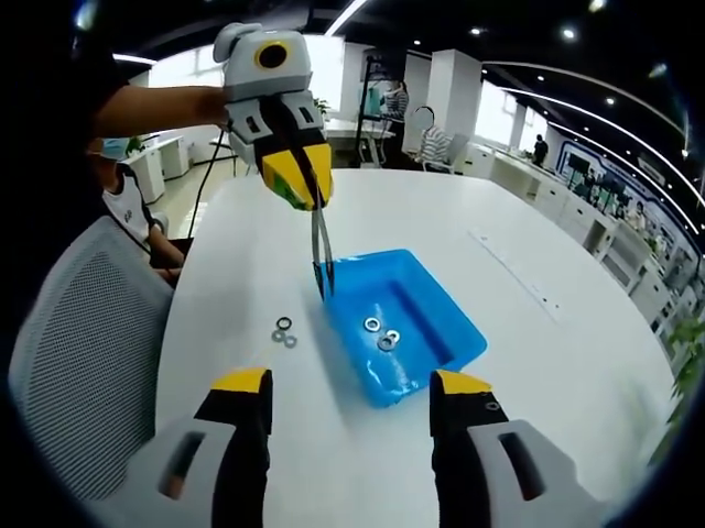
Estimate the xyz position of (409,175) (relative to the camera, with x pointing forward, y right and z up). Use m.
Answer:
(0.788, 0.201, 0.342)

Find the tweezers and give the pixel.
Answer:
[323,254]

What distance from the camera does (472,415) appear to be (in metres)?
0.06

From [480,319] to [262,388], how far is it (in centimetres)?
29.4

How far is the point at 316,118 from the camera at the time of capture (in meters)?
0.16

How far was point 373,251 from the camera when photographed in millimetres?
385

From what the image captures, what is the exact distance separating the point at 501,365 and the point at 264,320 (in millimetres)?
294

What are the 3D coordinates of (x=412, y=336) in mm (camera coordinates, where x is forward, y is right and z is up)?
(256, 67, -78)

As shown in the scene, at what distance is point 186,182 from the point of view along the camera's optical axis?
2743 mm

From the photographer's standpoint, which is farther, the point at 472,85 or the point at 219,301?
the point at 472,85

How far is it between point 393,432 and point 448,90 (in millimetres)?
4481

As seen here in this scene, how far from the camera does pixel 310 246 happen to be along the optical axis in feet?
1.25

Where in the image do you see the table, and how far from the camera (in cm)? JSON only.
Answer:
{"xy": [284, 333], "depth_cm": 24.6}

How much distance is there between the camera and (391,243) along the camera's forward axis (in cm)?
40.9

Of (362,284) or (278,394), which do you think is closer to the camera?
(278,394)

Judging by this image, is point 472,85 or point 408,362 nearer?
point 408,362

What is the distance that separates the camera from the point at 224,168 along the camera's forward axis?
305.8 cm

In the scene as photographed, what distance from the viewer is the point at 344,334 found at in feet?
0.78

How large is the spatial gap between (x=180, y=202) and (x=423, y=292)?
9.824 ft
